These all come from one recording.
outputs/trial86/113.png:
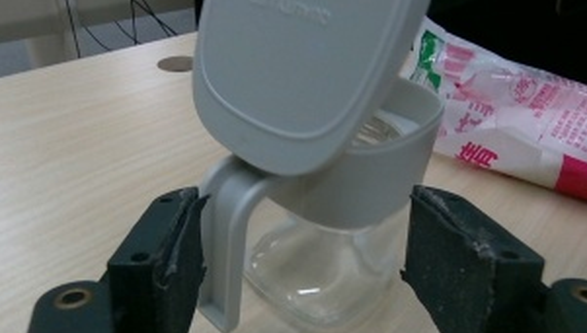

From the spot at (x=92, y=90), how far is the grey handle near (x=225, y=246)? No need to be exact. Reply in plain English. 328 millimeters
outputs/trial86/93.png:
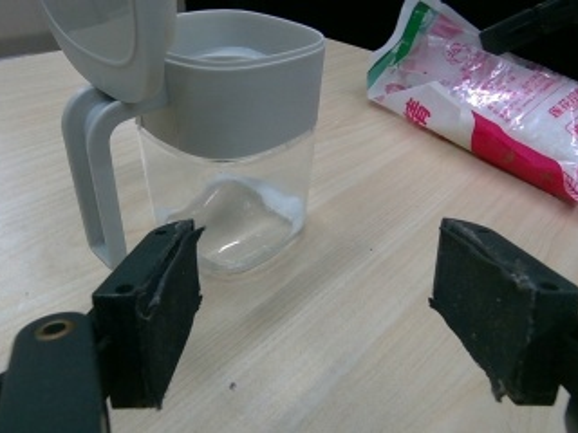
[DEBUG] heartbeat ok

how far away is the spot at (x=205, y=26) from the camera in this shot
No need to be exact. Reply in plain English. 188 millimeters, roughly.
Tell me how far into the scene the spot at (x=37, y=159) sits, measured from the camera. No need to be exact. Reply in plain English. Close to 270 millimeters.
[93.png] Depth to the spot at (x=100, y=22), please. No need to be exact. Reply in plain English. 114 millimeters, roughly.
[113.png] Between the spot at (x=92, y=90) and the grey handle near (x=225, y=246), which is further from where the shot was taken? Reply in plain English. the spot at (x=92, y=90)
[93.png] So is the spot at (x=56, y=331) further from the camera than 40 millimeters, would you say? Yes.
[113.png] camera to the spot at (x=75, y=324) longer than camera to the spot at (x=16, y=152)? No.
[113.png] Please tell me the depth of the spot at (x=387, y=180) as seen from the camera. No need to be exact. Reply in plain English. Somewhere near 156 millimeters.
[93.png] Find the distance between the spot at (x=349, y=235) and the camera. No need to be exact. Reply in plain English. I'd say 226 millimeters.
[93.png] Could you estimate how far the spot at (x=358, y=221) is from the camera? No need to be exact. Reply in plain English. It's 237 millimeters away.
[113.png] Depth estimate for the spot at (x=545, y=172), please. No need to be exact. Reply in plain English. The spot at (x=545, y=172) sits about 300 millimeters away.
